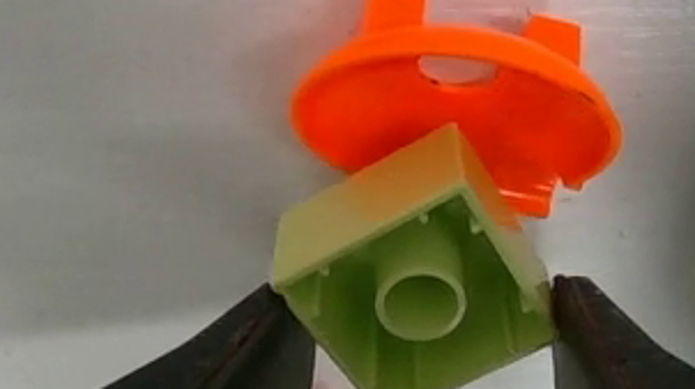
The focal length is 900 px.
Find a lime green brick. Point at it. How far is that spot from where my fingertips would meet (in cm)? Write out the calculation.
Where the fingertips would meet: pixel (429, 295), depth ≈ 14.9 cm
Lime green brick: pixel (408, 270), depth ≈ 12.4 cm
Forward = object depth - fingertip depth = 12.4 - 14.9 = -2.5 cm
Right of the fingertips ≈ -0.2 cm
Down from the fingertips ≈ -0.6 cm
Total distance = √(forward² + right² + down²) = √((-2.5)² + (-0.2)² + (-0.6)²) = 2.6 cm
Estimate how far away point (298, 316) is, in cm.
12.8
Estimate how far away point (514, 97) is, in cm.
13.9
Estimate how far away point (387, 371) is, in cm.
14.0
